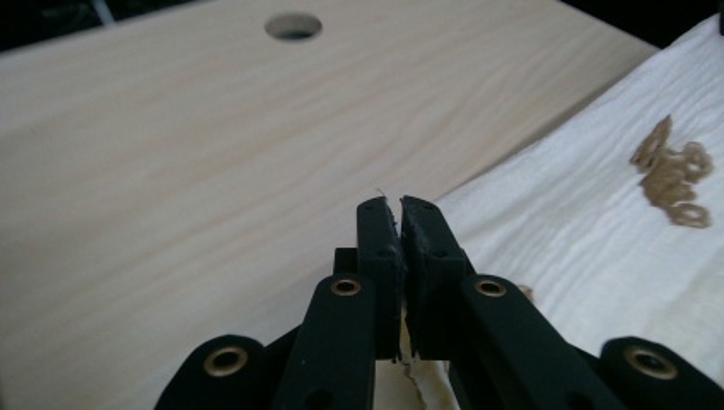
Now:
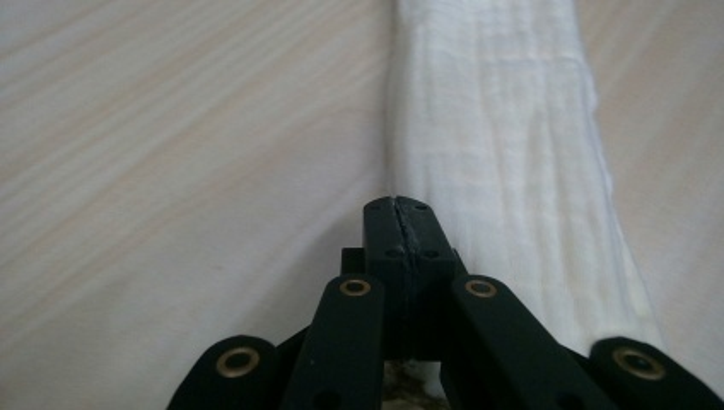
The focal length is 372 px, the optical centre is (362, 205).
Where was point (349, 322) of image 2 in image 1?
on the gripper
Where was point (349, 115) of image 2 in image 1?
hidden
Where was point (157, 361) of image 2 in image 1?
out of view
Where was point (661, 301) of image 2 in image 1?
out of view
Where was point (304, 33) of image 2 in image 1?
hidden
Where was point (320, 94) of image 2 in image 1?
hidden
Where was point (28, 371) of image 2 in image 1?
out of view
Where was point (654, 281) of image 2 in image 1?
out of view
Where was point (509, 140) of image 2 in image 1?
hidden
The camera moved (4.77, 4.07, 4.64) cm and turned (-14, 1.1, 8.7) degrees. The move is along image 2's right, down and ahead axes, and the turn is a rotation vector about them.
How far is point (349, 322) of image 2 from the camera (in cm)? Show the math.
In image 1: it moves with the camera, so can't triangulate
Depth: about 6.2 cm
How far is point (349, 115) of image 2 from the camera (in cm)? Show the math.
In image 1: hidden, so can't triangulate
Depth: about 13.6 cm
